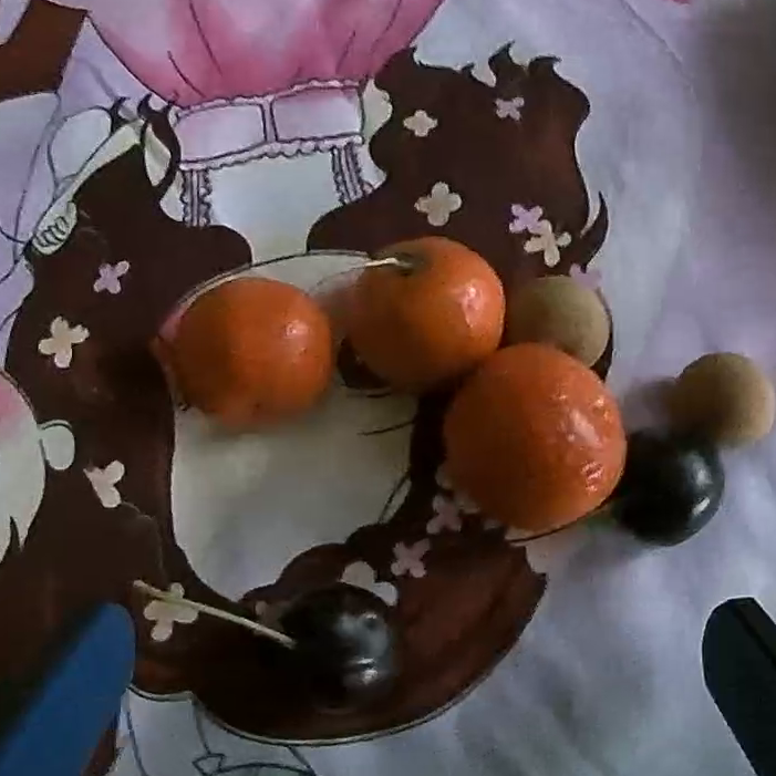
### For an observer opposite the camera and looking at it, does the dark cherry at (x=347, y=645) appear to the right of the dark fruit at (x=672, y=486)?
Yes.

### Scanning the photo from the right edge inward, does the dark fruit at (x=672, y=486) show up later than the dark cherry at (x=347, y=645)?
No.

